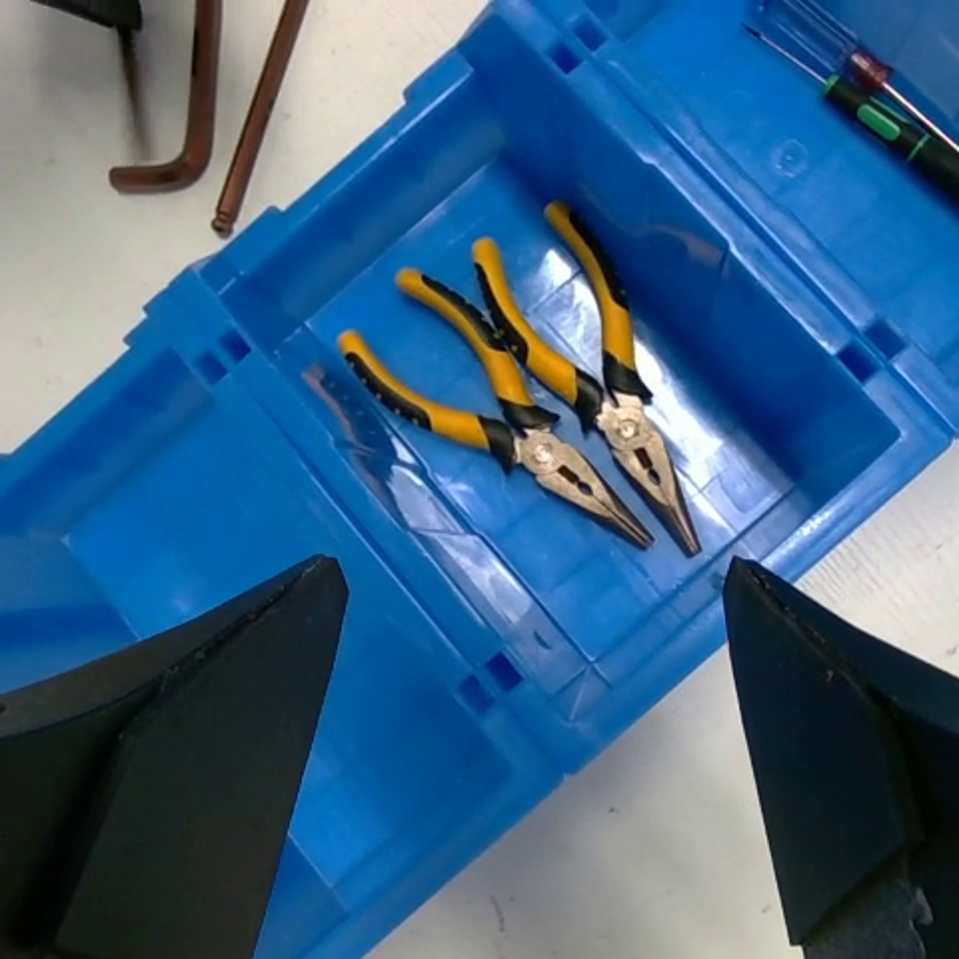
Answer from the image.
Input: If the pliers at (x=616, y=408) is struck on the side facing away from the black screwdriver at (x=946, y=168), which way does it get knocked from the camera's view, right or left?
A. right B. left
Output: A.
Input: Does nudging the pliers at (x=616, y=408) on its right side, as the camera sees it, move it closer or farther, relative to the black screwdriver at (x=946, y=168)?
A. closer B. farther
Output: B.
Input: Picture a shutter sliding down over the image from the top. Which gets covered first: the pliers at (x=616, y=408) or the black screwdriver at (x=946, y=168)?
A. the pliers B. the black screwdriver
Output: B.
